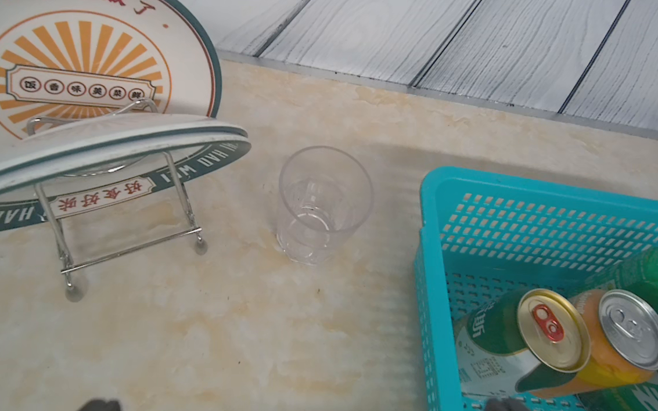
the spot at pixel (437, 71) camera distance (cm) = 54.9
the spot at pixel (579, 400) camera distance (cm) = 39.6
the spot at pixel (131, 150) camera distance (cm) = 17.7
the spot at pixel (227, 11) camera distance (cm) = 46.5
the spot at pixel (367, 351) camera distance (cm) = 36.6
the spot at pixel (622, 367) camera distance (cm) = 29.9
